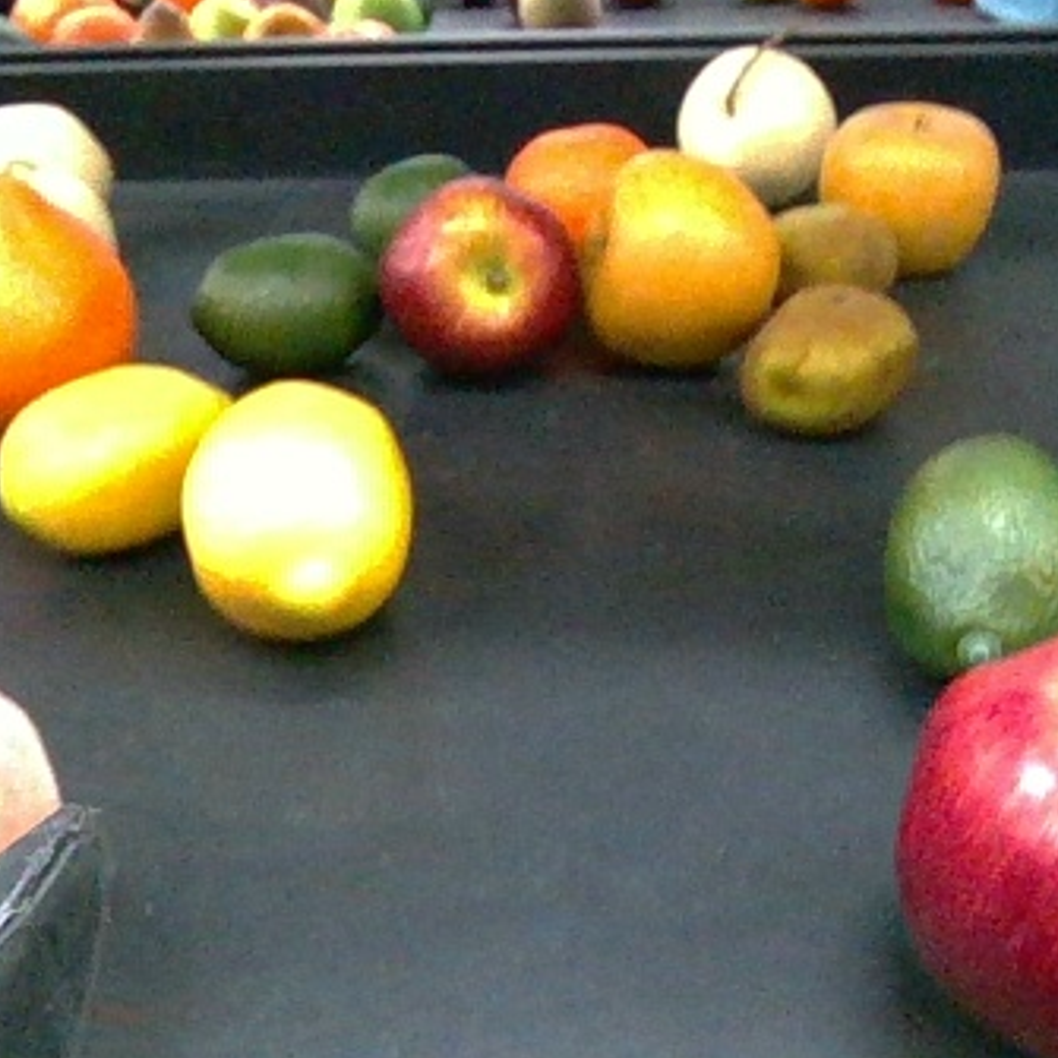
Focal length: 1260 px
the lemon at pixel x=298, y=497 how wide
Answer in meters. 0.068 m, roughly.
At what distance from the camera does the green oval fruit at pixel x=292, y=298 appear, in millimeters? 514 mm from the camera.
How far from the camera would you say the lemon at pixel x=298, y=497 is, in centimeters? Close to 36.5 cm.
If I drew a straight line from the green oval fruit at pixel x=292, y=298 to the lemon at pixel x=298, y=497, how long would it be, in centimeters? Roughly 17.6 cm in a straight line.
